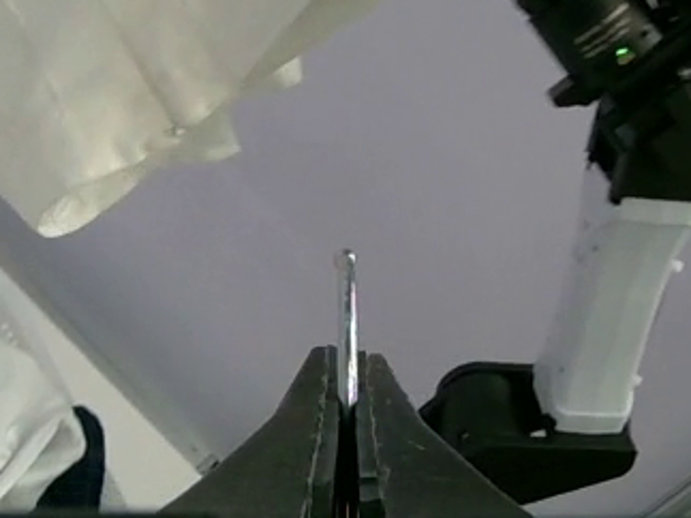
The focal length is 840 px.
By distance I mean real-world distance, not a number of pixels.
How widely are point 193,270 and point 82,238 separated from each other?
157 mm

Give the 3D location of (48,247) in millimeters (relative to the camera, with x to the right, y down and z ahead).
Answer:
(-375, -15, 1060)

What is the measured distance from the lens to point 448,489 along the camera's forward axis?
8.3cm

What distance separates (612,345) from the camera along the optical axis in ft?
1.74

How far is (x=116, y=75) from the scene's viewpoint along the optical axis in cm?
44.8

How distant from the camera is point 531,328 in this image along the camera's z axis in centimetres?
89.0

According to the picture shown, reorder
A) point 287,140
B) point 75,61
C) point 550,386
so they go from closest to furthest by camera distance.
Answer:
point 75,61 → point 550,386 → point 287,140

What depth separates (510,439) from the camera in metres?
0.55

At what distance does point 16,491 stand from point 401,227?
0.48m

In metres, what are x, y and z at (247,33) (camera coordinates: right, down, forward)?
(-0.050, -0.114, 0.424)

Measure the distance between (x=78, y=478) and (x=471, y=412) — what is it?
0.33 meters

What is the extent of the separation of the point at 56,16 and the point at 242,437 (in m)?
0.68

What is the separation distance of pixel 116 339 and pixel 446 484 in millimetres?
1002

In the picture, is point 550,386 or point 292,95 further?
point 292,95

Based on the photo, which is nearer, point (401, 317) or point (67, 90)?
point (67, 90)

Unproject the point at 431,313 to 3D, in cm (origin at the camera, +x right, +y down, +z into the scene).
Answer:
(9.5, 6.0, 92.2)

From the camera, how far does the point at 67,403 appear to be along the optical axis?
642mm

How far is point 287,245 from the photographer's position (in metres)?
0.96

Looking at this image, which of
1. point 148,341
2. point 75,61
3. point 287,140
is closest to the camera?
point 75,61

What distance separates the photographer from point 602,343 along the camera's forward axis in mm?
531

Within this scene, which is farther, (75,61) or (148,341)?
(148,341)

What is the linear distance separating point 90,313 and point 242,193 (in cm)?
25.7

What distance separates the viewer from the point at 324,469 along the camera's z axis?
0.09 meters
